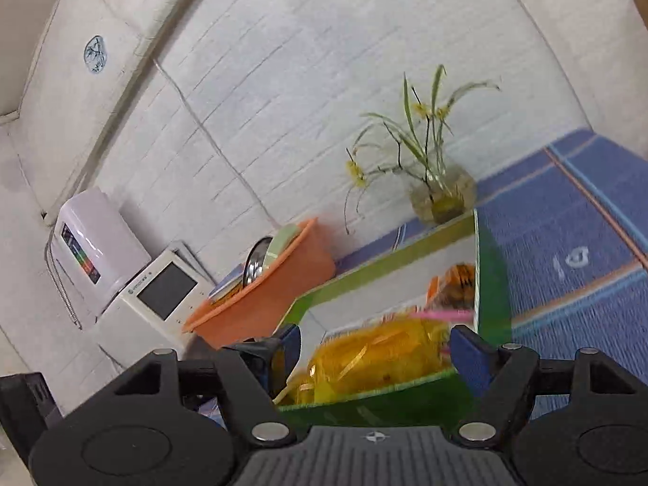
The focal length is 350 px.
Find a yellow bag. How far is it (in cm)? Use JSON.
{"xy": [375, 357], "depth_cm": 21.8}
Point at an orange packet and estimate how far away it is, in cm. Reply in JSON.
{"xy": [453, 287], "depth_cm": 31.1}
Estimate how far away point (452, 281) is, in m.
0.313
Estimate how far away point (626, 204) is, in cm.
29.1
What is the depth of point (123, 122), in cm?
70.1
